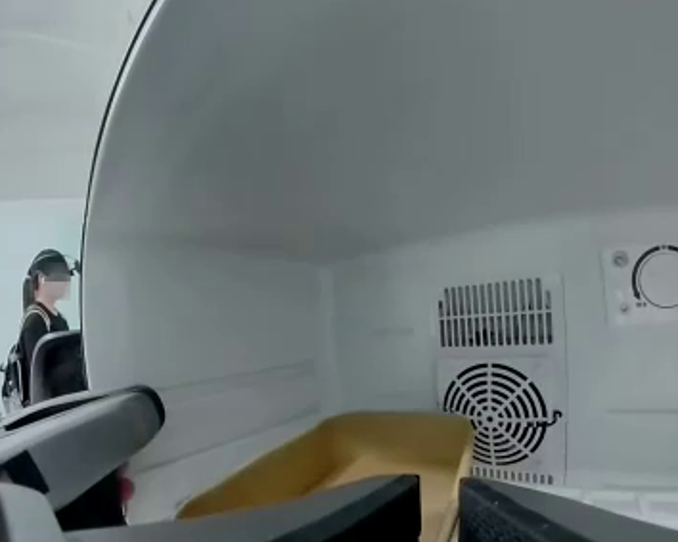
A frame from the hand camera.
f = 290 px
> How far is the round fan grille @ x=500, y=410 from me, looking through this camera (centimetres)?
Around 17.1 centimetres
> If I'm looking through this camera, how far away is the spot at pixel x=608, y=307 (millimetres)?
Around 130 millimetres
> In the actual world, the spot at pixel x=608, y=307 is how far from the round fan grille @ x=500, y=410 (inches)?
Around 4.3 inches
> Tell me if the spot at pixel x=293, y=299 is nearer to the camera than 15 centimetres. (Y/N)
N
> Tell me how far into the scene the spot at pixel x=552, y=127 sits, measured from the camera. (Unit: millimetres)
Around 86 millimetres
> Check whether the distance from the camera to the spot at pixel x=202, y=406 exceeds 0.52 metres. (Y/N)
N
